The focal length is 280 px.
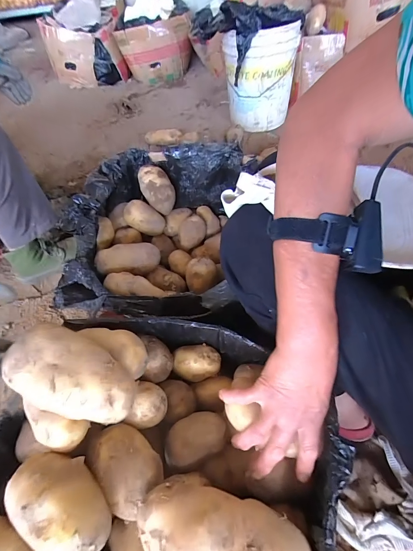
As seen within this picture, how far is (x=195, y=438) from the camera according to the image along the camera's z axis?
0.387m

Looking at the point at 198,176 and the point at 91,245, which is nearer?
the point at 91,245

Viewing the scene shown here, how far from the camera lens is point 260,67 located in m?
1.113

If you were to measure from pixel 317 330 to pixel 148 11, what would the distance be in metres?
2.538

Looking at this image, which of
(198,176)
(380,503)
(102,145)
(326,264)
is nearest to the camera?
(326,264)

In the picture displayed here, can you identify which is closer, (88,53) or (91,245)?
(91,245)

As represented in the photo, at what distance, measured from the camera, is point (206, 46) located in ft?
5.127

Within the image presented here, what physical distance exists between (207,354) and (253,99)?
115.4 centimetres

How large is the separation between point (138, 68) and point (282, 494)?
2167 millimetres

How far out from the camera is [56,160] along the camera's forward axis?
4.323 ft

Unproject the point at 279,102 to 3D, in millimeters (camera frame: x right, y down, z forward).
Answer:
(317, -751, 1231)

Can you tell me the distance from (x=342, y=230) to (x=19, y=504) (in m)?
0.423

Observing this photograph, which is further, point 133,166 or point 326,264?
point 133,166

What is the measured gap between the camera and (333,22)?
1211 millimetres

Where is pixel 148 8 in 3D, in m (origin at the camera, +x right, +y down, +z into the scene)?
(-0.383, -1.776, 1.883)

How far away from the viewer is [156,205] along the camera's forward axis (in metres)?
0.723

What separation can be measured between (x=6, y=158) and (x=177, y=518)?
750mm

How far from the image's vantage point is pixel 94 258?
1.985 feet

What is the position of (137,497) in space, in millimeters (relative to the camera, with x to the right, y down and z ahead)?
(-76, 247, 315)

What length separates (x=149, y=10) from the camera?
192.2cm

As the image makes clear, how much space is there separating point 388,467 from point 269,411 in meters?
0.361

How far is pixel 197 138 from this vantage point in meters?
1.318

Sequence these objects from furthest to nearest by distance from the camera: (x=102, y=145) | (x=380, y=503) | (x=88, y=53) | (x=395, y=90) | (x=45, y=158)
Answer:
(x=88, y=53) > (x=102, y=145) > (x=45, y=158) > (x=380, y=503) > (x=395, y=90)
